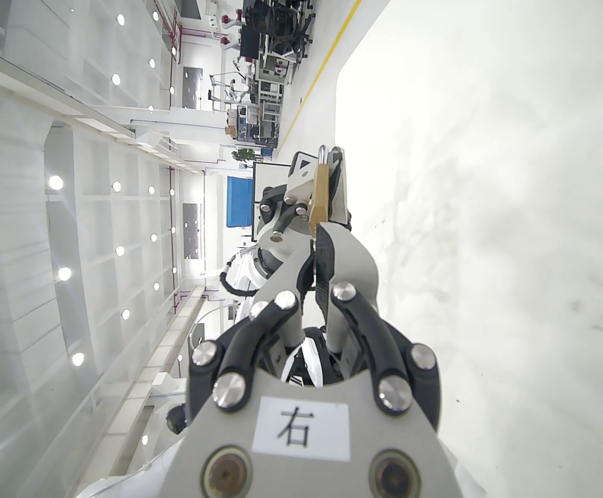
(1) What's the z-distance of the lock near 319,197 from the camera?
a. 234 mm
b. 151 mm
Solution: b
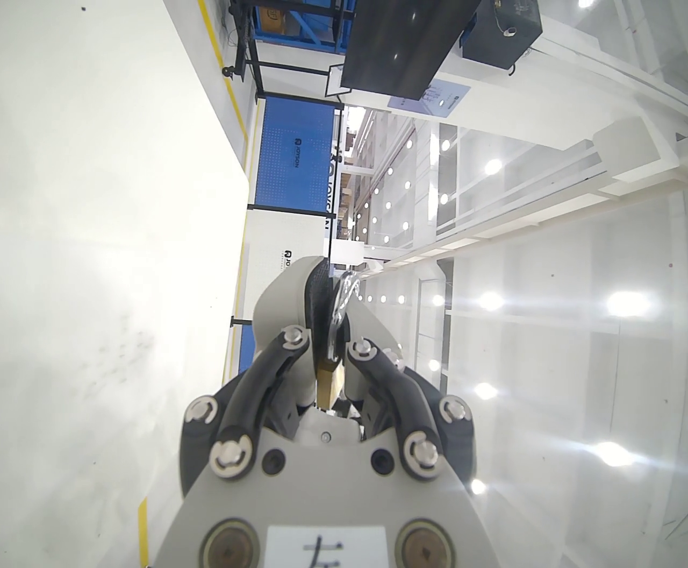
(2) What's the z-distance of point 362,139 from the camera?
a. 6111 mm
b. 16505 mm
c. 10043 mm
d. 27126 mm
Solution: c
